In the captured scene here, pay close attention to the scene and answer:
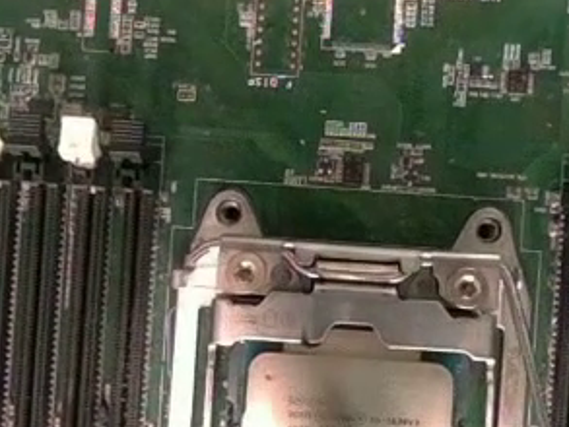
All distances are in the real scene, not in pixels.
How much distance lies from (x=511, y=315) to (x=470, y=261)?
0.015 m

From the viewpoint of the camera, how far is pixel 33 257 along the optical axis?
16.6 centimetres

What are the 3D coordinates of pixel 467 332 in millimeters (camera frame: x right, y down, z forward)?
(38, 25, 159)

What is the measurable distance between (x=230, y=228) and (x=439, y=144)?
4.9 centimetres

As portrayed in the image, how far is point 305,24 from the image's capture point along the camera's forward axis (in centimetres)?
16.9

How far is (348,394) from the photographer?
6.21 inches

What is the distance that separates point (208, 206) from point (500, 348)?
6.9cm

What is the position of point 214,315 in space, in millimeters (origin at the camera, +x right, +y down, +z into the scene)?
(-15, 21, 162)

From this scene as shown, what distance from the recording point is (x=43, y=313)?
166 millimetres

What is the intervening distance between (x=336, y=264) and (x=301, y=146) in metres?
0.027

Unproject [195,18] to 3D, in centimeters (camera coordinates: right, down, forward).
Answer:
(-1.9, -4.3, 17.0)

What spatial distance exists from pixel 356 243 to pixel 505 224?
3.2cm

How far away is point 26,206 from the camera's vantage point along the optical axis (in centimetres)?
16.5

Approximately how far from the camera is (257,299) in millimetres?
163

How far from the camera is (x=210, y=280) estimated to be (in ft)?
0.540

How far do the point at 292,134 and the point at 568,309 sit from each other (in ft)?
0.230

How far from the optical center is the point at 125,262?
166 mm

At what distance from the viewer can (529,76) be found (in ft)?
0.548
